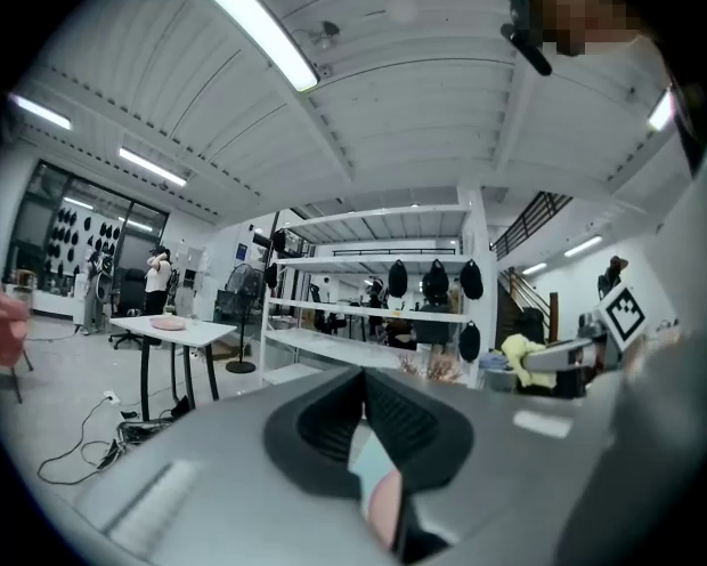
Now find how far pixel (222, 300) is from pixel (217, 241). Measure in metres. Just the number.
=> 1.50
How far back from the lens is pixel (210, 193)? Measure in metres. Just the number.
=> 2.58
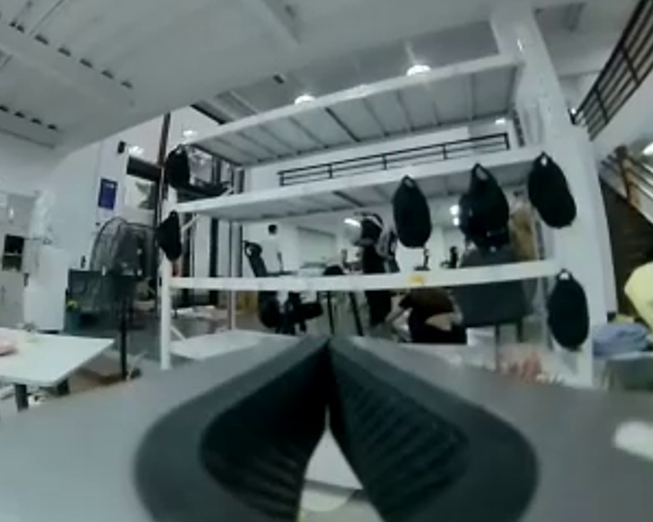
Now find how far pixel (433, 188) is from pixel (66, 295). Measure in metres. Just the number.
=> 4.24
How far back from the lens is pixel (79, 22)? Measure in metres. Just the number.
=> 1.71
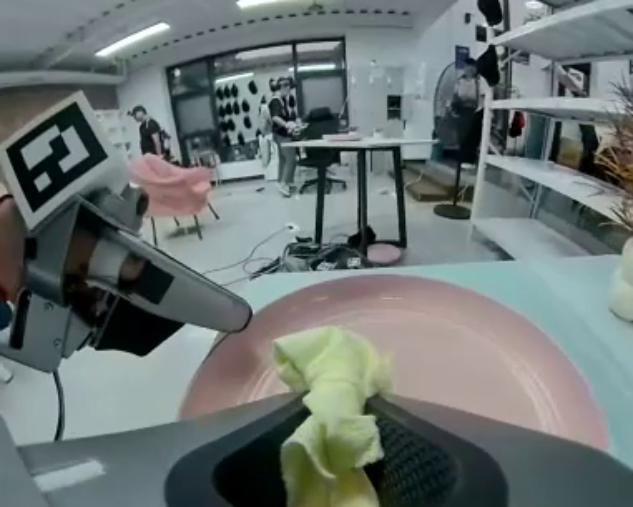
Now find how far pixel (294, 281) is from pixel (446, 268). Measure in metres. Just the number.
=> 0.19
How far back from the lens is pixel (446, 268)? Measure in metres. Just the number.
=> 0.28
